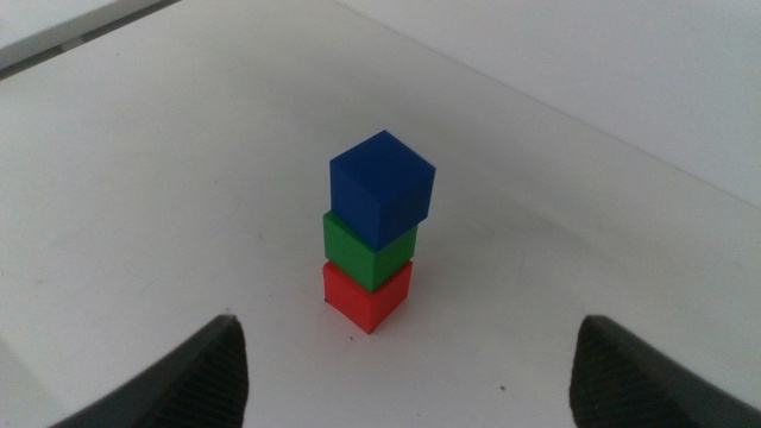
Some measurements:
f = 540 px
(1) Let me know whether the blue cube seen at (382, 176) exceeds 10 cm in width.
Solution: Nope
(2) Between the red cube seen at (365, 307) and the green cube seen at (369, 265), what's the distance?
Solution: 5.1 cm
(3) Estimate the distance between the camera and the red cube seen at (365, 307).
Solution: 40.5 cm
